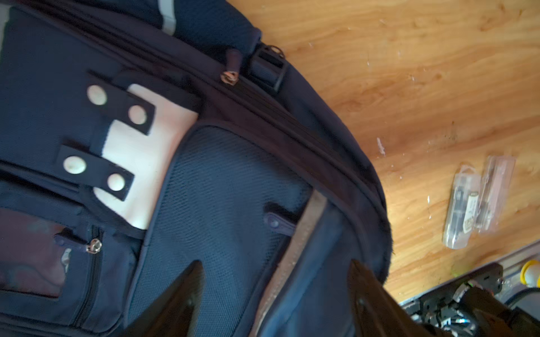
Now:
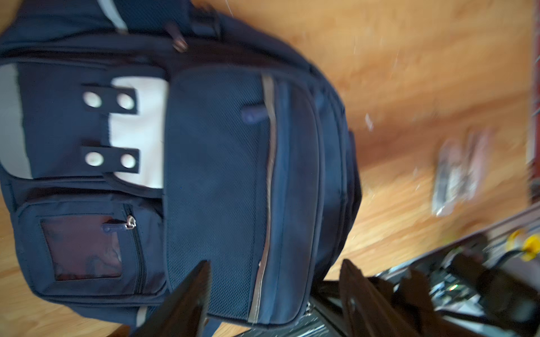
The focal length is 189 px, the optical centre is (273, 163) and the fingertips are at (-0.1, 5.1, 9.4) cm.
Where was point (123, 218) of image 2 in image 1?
[86, 238]
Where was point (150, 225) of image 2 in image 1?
[119, 259]
